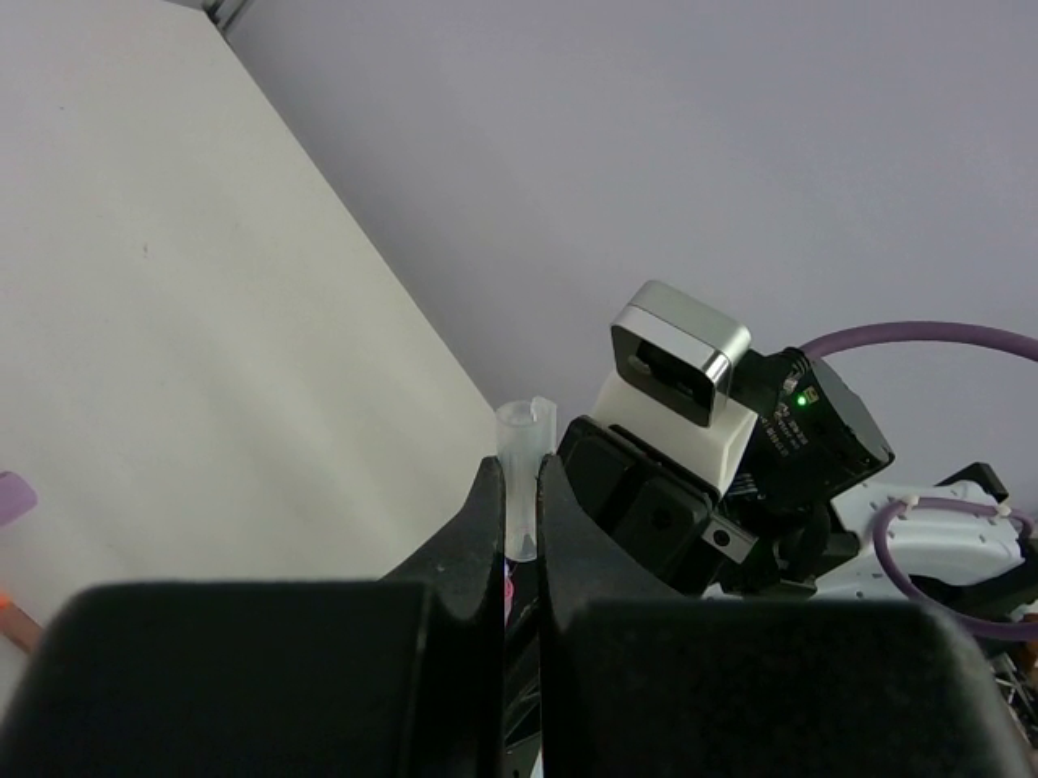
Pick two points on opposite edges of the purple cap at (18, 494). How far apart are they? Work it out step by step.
True size ≈ 2.2 cm
Edge pixels: (18, 475), (18, 517)
Size in pixels = 517 - 475 = 42 px
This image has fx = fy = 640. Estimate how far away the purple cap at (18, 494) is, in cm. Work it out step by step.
Distance = focal length × true size / size in pixels = 640 × 2.2 / 42 = 33.5 cm
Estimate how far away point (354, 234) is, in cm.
72.1
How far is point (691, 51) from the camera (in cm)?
63.5
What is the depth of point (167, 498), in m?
0.394
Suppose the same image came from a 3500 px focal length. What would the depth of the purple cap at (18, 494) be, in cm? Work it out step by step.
Distance = focal length × true size / size in pixels = 3500 × 2.2 / 42 = 183.3 cm
